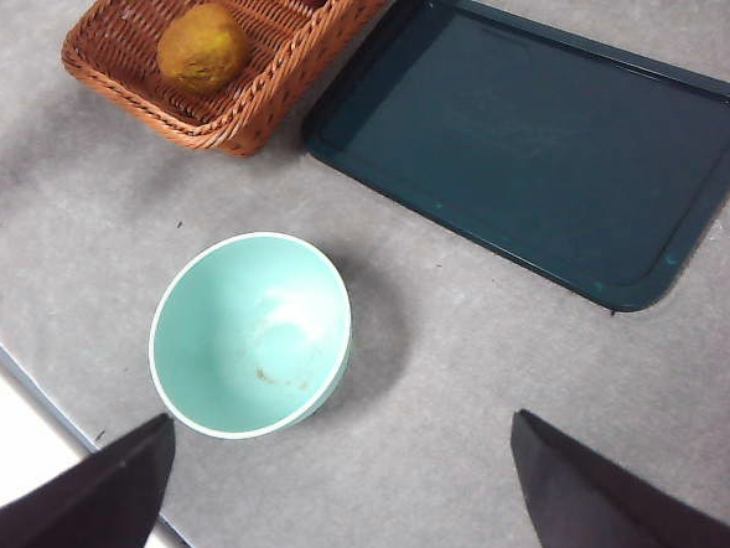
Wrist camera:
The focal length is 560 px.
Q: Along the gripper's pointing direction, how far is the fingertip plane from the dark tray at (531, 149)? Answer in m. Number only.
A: 0.272
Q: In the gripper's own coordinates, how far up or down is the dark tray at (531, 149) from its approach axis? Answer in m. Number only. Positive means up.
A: +0.029
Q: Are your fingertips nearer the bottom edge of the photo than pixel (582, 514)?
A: no
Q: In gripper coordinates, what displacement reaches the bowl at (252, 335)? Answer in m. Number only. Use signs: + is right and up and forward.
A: -0.060, -0.084, +0.226
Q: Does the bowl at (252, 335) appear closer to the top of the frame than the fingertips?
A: yes
